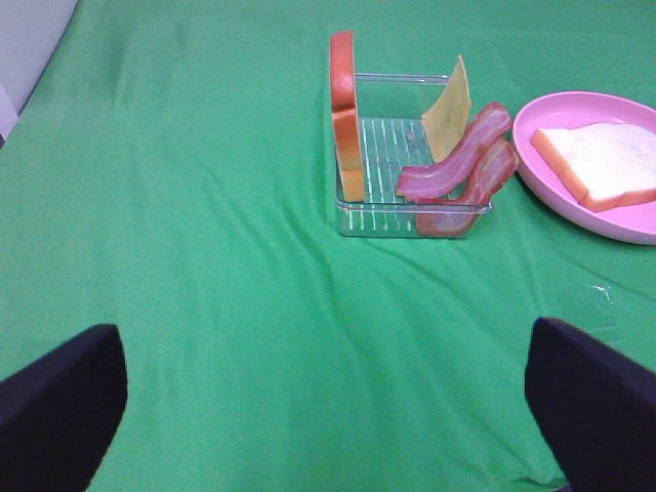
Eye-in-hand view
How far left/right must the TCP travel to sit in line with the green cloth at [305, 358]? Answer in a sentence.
The arm's lateral step to align the jaws with the green cloth at [305, 358] is 1.2 centimetres left.
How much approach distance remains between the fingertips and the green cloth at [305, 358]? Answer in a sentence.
Along the tool axis, the green cloth at [305, 358] sits beyond the tool tip by 22.1 centimetres.
